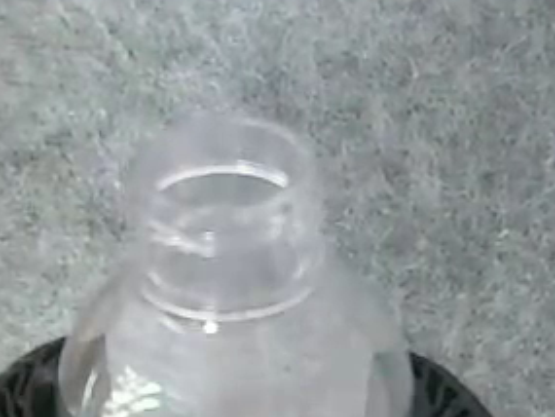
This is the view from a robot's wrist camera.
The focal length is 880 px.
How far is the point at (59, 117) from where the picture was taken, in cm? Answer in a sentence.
The depth of the point at (59, 117) is 21.4 centimeters.
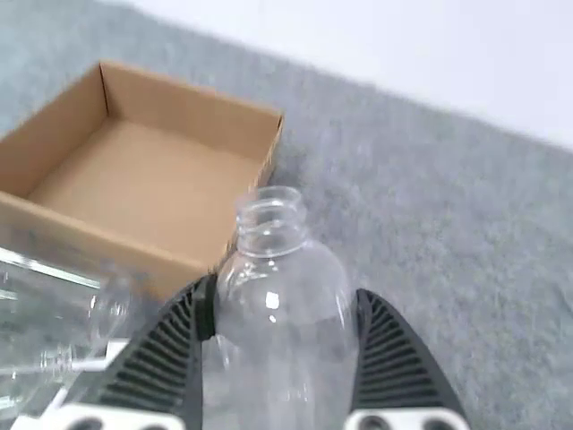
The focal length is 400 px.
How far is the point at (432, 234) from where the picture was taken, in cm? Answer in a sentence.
The depth of the point at (432, 234) is 32.5 centimeters.
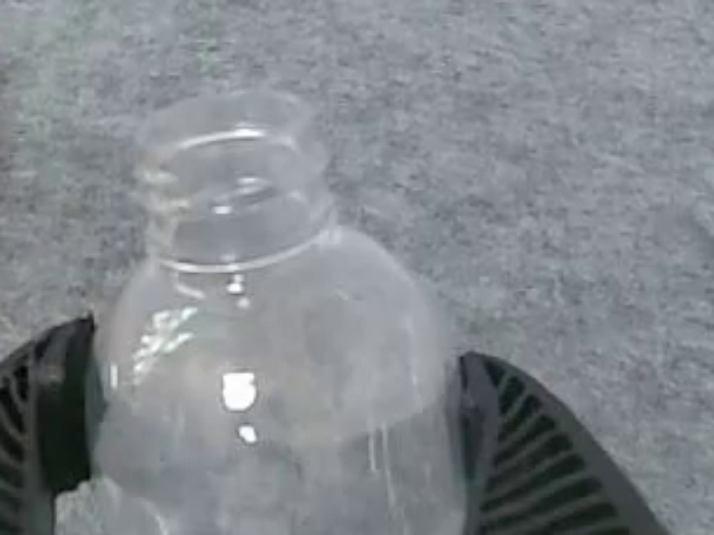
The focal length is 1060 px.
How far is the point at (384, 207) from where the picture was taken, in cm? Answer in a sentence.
The depth of the point at (384, 207) is 32.4 centimeters.
